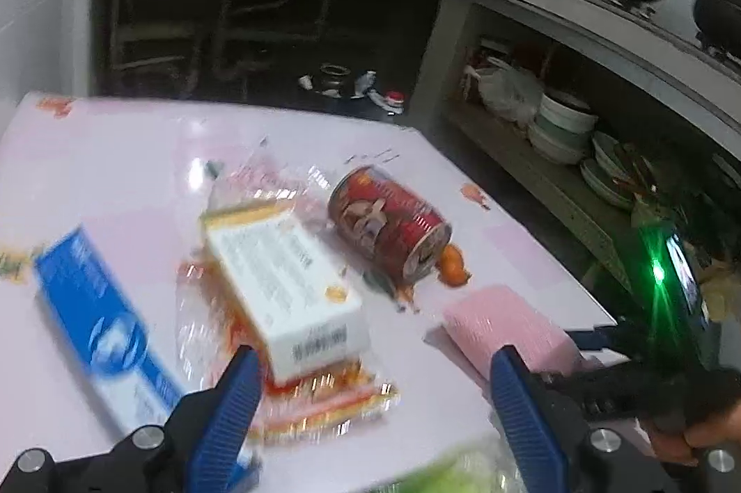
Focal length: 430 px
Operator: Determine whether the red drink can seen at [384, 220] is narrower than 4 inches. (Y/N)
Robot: Y
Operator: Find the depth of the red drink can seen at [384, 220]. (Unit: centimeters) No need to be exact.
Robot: Around 34 centimeters
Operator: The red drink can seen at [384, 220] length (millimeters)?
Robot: Around 103 millimeters
